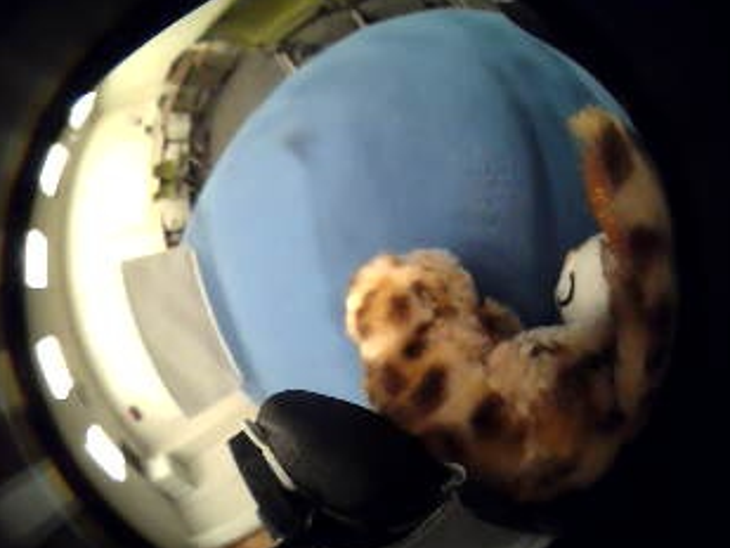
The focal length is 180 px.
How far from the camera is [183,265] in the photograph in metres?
0.226

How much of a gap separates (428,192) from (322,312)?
0.094 m

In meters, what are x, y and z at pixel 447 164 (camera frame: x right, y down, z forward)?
(0.038, -0.047, 0.070)

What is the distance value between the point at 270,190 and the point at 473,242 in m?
0.130

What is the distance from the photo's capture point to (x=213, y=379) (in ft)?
0.816

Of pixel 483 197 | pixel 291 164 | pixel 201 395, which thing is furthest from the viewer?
pixel 201 395

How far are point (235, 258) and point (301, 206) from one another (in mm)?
119

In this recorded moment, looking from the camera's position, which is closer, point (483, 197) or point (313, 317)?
point (483, 197)

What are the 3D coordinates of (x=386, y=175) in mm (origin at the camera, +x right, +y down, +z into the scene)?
(12, -46, 81)

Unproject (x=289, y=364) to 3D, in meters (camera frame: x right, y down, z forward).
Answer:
(-0.071, 0.092, 0.160)

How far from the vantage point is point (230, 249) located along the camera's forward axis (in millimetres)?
166

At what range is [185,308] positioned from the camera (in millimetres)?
226

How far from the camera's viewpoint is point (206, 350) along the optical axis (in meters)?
0.249

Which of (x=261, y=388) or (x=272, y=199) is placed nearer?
(x=272, y=199)

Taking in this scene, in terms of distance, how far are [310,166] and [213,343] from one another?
365 millimetres

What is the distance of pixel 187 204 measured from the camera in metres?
1.636

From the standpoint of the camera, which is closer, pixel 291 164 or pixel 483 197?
pixel 483 197

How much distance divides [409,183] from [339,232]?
1.77 inches

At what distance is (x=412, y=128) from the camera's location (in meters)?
0.070

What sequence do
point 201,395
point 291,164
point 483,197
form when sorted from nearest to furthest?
1. point 483,197
2. point 291,164
3. point 201,395

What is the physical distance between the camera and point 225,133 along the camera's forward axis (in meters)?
1.158

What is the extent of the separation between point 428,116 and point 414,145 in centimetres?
1.7

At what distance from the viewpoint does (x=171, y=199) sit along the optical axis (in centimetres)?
136.1
